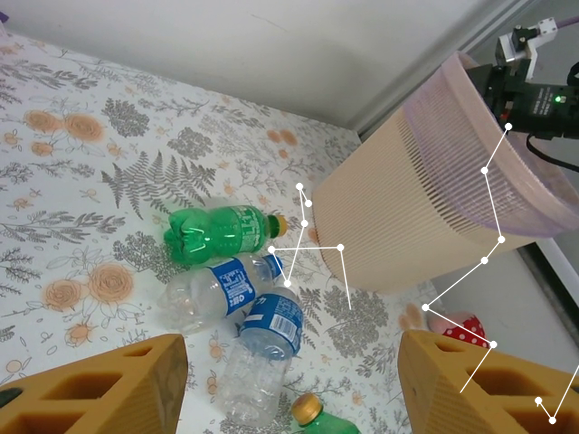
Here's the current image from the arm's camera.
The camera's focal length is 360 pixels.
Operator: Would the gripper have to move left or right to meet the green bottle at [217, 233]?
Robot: left
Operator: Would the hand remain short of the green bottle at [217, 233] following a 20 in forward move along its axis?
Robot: no
